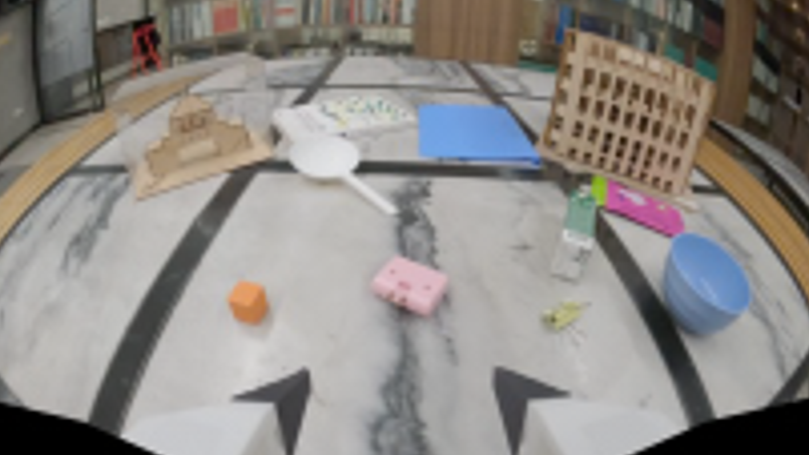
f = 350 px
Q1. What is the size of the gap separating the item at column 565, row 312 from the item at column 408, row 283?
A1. 10 cm

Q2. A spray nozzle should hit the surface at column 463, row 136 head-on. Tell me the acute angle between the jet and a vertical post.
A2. 2 deg

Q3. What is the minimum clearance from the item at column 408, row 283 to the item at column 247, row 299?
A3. 10 cm

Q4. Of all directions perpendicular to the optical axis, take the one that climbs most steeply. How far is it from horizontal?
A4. 53 deg

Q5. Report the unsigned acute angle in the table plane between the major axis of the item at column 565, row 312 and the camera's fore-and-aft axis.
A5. 64 deg

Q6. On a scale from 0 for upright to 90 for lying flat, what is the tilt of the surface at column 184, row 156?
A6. 5 deg

